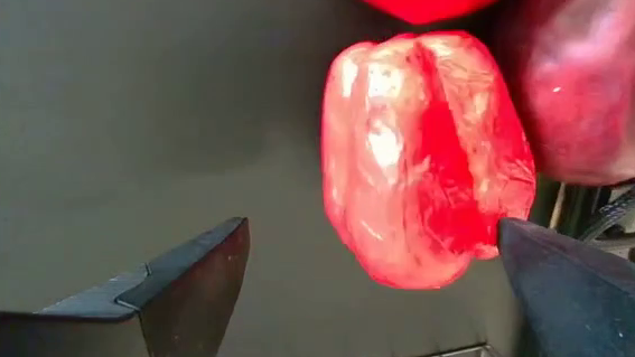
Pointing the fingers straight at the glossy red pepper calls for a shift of 0.012 meters right and 0.022 meters up.
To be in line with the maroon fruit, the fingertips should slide 0.081 meters right.
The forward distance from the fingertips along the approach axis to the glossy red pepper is 0.012 meters.
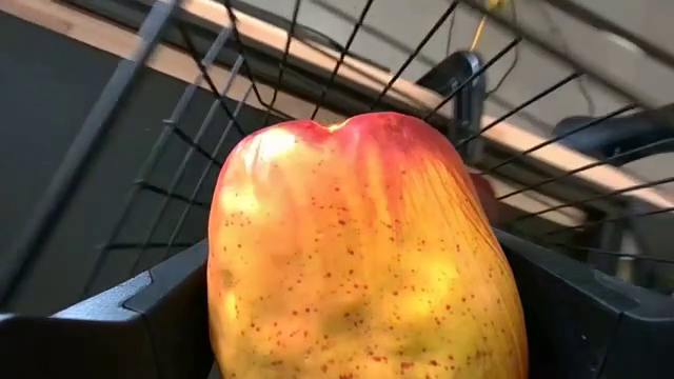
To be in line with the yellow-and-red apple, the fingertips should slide 0.006 meters left.
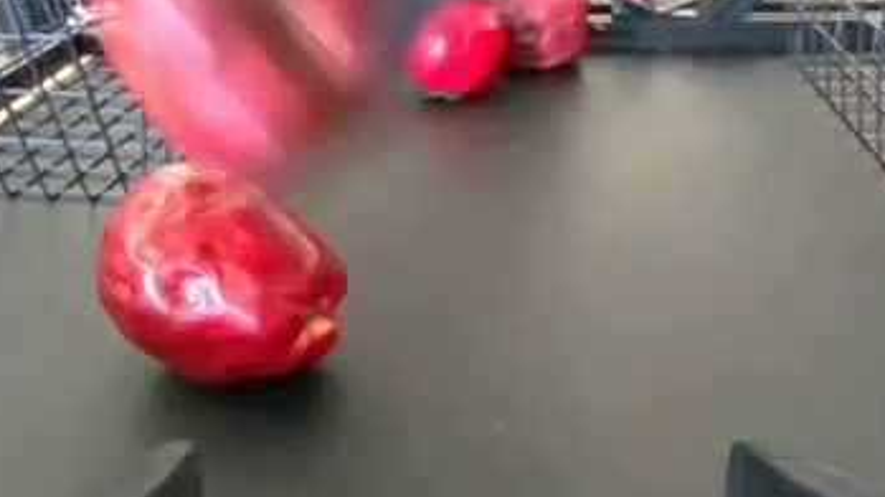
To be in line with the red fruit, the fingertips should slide 0.067 meters left.
